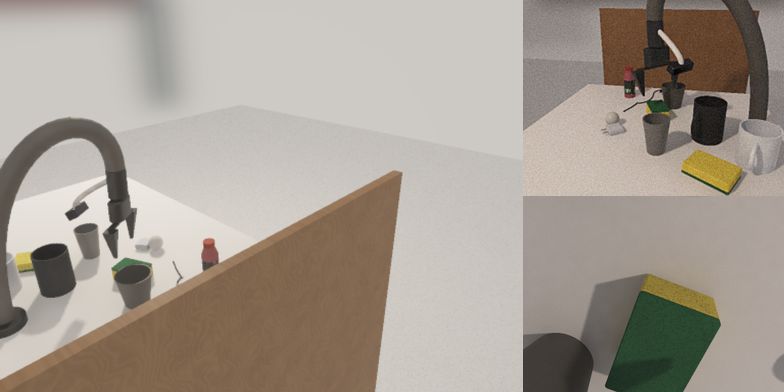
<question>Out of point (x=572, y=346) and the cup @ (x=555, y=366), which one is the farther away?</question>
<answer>point (x=572, y=346)</answer>
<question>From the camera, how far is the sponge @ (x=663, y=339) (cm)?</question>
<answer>16.7 cm</answer>
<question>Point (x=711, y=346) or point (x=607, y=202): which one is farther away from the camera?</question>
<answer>point (x=711, y=346)</answer>
